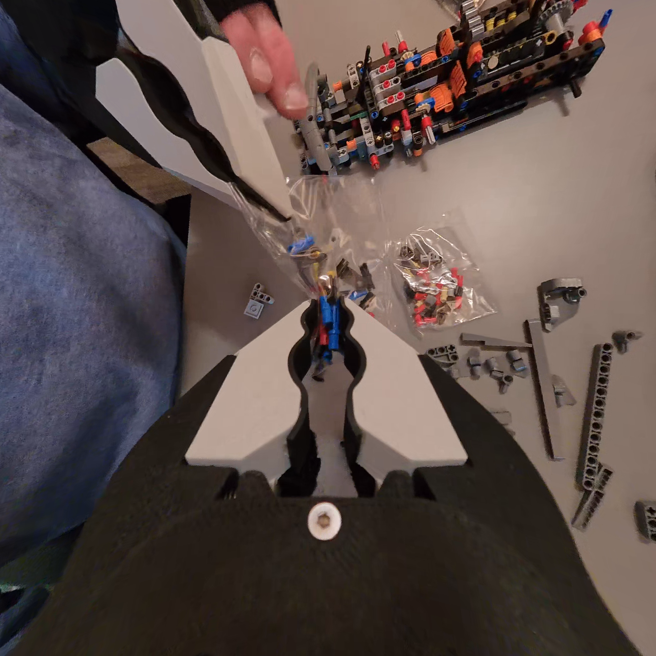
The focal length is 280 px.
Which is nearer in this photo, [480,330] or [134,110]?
[134,110]

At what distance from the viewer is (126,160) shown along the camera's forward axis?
1.301 m

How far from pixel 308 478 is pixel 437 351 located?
0.161m

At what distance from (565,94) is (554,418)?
10.45 inches

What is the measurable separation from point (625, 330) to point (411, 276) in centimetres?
15.7

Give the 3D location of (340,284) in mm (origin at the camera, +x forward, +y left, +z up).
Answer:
(139, -7, 21)

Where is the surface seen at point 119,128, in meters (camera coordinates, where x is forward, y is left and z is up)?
(0.134, 0.099, 0.096)

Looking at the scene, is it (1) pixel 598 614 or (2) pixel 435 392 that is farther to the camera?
(2) pixel 435 392

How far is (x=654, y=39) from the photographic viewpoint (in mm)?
220

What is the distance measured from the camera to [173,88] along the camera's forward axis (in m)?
0.131

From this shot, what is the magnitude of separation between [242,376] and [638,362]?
274mm

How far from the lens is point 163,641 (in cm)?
3.7

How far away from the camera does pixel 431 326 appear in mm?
240

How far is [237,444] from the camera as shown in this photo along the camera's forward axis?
0.066 meters

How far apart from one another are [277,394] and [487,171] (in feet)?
0.897

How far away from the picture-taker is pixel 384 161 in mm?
271

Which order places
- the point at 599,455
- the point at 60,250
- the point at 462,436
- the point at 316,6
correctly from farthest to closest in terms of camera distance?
the point at 316,6
the point at 60,250
the point at 599,455
the point at 462,436

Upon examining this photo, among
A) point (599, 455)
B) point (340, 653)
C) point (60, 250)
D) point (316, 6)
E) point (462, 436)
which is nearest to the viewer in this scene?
point (340, 653)

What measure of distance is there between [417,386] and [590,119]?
0.301 m

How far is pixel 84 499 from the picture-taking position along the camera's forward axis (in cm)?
25.4

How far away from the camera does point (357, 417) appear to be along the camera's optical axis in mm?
73

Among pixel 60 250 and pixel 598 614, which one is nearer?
pixel 598 614

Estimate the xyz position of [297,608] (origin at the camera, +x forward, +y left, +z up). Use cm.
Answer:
(4.0, 0.4, -4.0)
